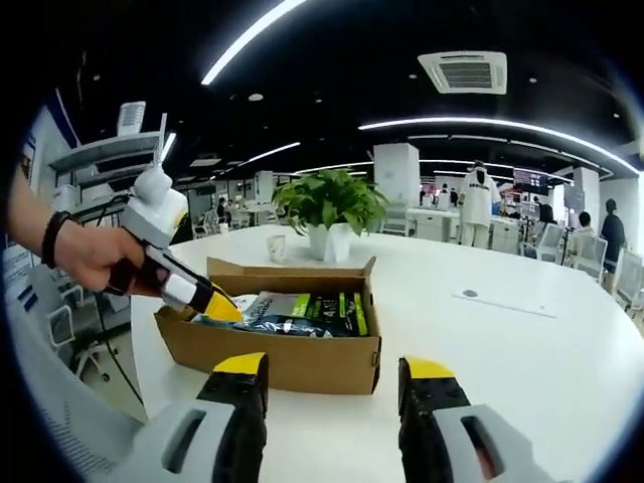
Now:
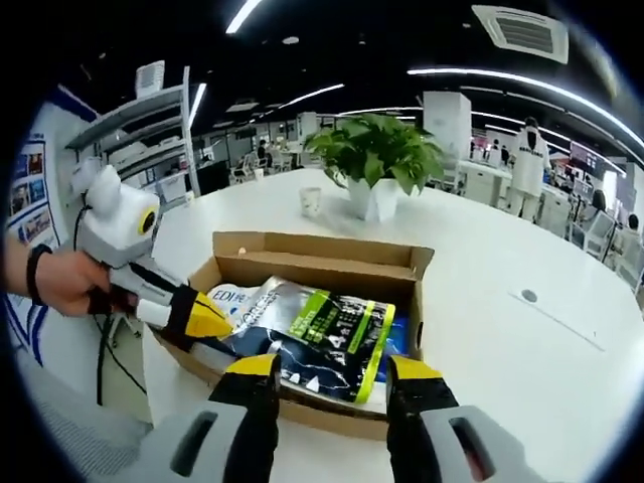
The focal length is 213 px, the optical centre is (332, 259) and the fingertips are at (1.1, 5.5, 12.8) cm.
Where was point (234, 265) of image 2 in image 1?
[227, 281]
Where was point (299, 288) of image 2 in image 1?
[284, 295]
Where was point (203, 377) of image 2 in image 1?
[200, 365]
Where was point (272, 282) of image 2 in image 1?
[263, 293]
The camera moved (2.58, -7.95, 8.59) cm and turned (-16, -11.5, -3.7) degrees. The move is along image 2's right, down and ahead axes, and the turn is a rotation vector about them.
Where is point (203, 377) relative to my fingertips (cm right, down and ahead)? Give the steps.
Same point in image 1: (200, 365)
Lens distortion: too large to triangulate
Depth ≈ 19.0 cm
Right of the camera ≈ -15.3 cm
Down from the camera ≈ 14.0 cm
Offset = (right, down, depth) - fingertips = (-15.3, 14.0, 19.0) - (1.1, 5.5, 12.8) = (-16.4, 8.5, 6.2) cm
Between the fingers? no
